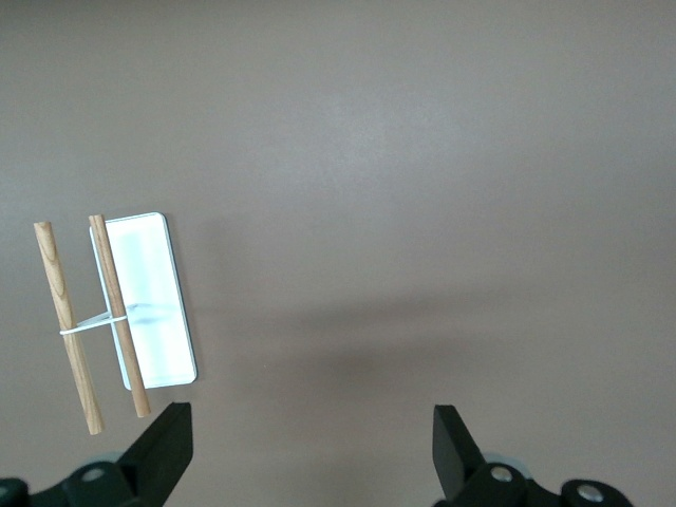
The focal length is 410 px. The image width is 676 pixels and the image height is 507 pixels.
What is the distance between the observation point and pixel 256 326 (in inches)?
21.90

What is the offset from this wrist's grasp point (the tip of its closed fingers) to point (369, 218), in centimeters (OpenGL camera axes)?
(4.6, 11.3, -36.1)

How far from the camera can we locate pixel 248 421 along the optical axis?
1.892 feet

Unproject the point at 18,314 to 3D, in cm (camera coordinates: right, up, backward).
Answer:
(-46.2, -8.0, -58.0)

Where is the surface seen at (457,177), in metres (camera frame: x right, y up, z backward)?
(0.145, 0.100, -0.510)

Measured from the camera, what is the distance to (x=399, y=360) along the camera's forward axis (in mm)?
548

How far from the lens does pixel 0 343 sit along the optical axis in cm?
58.9

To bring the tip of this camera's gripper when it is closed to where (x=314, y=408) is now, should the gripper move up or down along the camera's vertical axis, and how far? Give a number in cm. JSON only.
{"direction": "down", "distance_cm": 14.6}

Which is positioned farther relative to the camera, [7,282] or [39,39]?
[7,282]

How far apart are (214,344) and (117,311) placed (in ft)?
0.473

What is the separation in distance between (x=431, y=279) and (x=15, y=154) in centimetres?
58.2

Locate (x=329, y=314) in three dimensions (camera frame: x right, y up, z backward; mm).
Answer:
(-16, -75, -546)

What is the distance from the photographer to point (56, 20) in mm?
520

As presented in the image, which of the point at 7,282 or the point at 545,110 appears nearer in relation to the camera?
the point at 545,110

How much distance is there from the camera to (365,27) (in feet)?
1.619

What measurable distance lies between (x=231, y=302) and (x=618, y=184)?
0.513 metres

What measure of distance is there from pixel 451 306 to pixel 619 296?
21.1 cm

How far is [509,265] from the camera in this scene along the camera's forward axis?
52.0 cm

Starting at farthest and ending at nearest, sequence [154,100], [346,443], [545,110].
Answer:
[346,443]
[154,100]
[545,110]

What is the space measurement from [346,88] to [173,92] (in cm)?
22.2

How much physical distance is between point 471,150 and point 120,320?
0.461 m

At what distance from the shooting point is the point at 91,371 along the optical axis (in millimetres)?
584

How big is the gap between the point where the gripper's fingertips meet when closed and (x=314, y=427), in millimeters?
443

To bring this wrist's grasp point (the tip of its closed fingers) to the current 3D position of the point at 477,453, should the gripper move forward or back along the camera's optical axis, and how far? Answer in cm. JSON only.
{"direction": "back", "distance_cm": 4.9}

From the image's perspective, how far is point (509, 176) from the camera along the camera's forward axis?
0.505 metres

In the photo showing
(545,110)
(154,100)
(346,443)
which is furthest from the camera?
(346,443)
